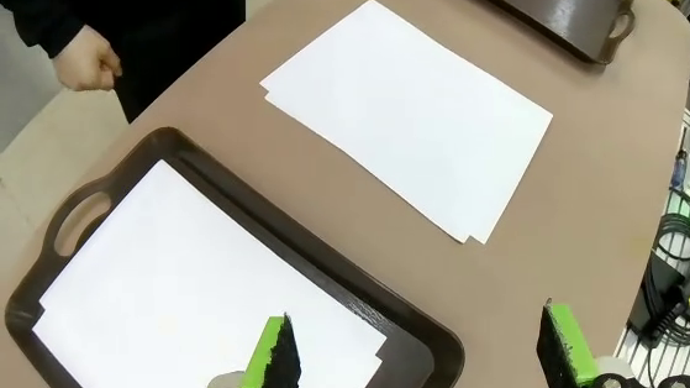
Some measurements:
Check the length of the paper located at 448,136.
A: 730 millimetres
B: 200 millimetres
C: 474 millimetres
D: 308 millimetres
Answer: D: 308 millimetres
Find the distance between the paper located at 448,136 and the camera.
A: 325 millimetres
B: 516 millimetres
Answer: B: 516 millimetres
